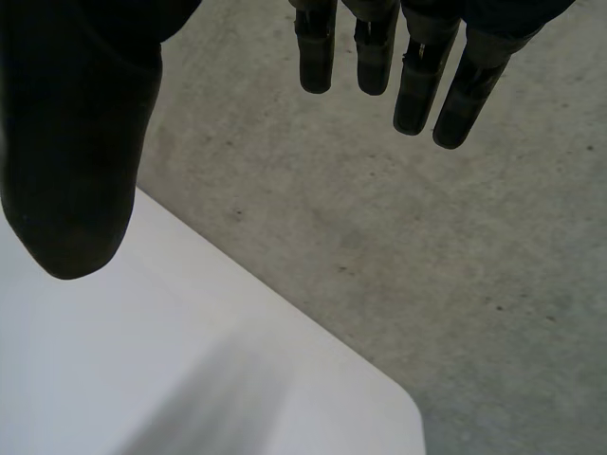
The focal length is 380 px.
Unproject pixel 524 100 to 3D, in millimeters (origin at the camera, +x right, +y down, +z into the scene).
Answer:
(314, -173, 519)

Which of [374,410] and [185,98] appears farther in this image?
[185,98]

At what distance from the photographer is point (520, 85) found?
51.7cm

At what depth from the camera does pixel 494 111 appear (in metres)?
0.53

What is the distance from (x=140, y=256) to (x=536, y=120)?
0.59 m

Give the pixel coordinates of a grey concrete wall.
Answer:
(397,208)

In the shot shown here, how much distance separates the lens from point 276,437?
39.4 centimetres

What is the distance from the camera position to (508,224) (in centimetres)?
55.5

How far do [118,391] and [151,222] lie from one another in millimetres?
322

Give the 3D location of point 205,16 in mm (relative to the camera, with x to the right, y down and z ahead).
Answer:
(-152, -335, 596)

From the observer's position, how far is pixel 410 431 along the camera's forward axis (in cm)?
54.7

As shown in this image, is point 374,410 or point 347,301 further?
point 347,301

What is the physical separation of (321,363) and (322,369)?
0.035 feet

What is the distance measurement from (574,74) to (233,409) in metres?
0.60

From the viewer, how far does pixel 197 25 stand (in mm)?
602

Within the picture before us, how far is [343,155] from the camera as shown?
0.59 meters

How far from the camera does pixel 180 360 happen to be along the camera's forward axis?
1.355ft
